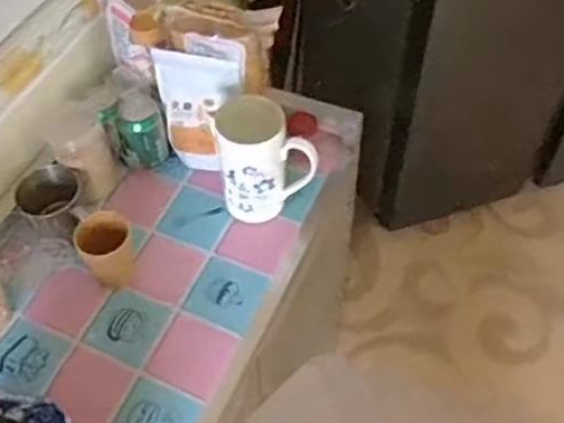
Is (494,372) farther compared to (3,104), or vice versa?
(494,372)

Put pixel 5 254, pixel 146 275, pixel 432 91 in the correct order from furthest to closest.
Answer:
pixel 432 91, pixel 146 275, pixel 5 254

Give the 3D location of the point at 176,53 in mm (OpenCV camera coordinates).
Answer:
(-154, -227, 927)

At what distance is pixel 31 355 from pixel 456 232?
112.2 centimetres

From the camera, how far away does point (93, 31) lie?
0.971 metres

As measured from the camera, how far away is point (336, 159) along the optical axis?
1.054m

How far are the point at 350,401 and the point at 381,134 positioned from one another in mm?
586

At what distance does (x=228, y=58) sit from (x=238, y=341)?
38.1cm

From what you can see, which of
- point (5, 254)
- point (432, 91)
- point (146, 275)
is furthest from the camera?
point (432, 91)

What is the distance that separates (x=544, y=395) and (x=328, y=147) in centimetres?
87.2

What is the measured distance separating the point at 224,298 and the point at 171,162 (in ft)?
0.848

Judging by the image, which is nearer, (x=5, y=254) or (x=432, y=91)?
(x=5, y=254)

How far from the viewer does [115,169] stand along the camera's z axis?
39.26 inches

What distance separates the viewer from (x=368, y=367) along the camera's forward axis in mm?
1602

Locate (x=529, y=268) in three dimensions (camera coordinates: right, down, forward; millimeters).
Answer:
(581, 132, 1663)

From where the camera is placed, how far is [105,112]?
3.124ft

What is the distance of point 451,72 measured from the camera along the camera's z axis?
4.877 ft

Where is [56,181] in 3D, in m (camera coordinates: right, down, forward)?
(-0.323, -0.042, 0.913)

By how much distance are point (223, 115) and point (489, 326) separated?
1026 mm

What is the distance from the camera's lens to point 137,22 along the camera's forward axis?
37.07 inches

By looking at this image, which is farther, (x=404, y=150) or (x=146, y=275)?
(x=404, y=150)

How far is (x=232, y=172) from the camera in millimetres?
886

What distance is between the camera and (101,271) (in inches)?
33.67
